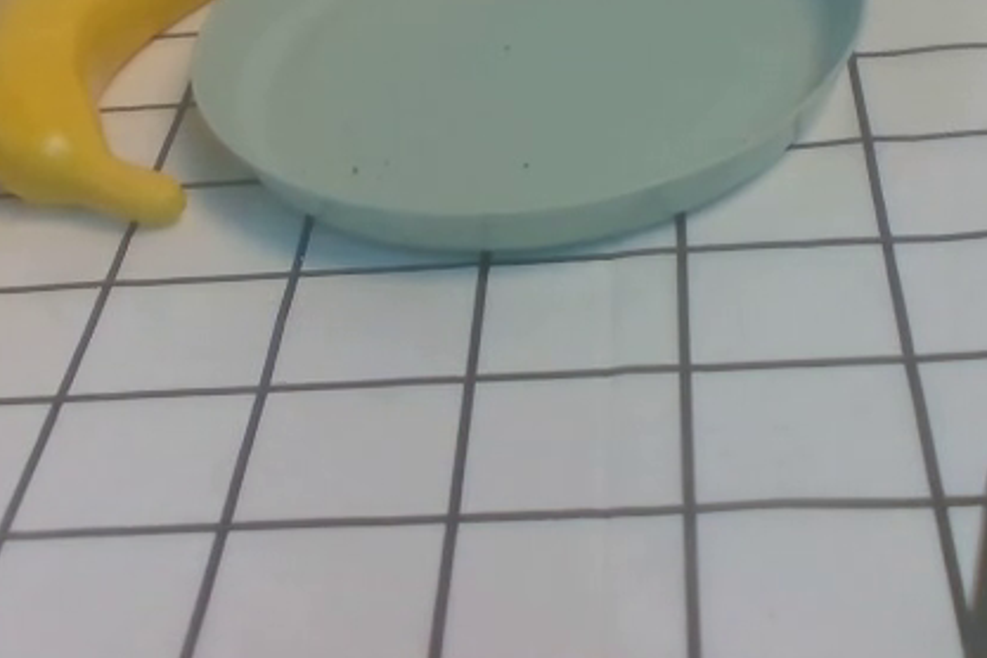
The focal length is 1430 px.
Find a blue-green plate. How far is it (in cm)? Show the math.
Pixel: (543, 50)
Edge pixels: (194, 86), (860, 19)
Apparent size = √((860 - 194)² + (86 - 19)²) = 669 px
True size ≈ 18.1 cm
Depth = focal length × true size / apparent size = 1430 × 18.1 / 669 = 38.7 cm
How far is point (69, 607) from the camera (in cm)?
28.7
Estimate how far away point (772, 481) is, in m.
0.288
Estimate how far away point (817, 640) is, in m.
0.260
